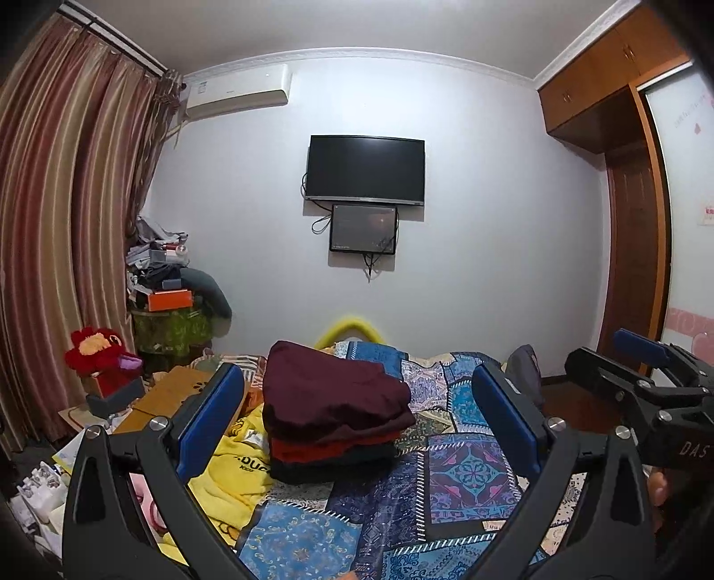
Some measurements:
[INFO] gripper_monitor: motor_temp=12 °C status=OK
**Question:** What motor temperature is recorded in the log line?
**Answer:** 12 °C

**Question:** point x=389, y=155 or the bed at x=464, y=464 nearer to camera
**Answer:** The bed at x=464, y=464

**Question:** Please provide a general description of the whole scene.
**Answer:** The photo shows a bedroom with a patchwork-patterned bed cover, on which a stack of folded dark and red garments rests beside a crumpled yellow item. Two dark screens are mounted on the pale far wall, with an air conditioner to the upper left and wooden cabinets to the right. Black gripper parts with blue pads extend into the foreground.

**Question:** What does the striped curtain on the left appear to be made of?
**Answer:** Woven fabric

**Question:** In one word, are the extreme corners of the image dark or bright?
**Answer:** Dark

